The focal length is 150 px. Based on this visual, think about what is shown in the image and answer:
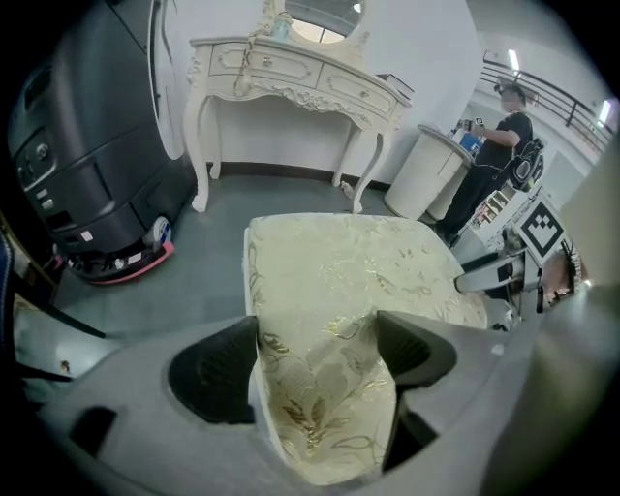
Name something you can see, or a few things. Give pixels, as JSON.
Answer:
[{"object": "large black machine", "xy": [87, 155]}, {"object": "person", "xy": [489, 164]}, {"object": "white carved dressing table", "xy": [291, 74]}]

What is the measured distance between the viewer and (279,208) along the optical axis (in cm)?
79.0

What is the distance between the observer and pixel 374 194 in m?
1.381

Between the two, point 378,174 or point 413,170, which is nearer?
point 413,170

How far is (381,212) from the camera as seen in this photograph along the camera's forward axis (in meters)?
1.167

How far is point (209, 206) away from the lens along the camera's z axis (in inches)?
25.21

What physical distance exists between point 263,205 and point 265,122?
1.801 feet

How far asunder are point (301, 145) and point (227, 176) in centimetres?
56.3

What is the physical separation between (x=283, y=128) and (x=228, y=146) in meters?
0.375

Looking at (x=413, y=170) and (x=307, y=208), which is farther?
(x=413, y=170)

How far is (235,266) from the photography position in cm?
50.5

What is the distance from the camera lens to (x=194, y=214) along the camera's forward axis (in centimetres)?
57.8

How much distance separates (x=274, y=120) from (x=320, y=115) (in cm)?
30.2

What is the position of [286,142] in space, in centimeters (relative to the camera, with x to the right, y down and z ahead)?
(-18.4, -72.0, 86.4)

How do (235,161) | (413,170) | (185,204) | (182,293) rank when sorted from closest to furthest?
(182,293) → (185,204) → (235,161) → (413,170)

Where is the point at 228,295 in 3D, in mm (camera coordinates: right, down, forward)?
(-283, 159, 434)

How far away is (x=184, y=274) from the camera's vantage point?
16.40 inches

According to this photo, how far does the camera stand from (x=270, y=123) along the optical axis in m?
0.733
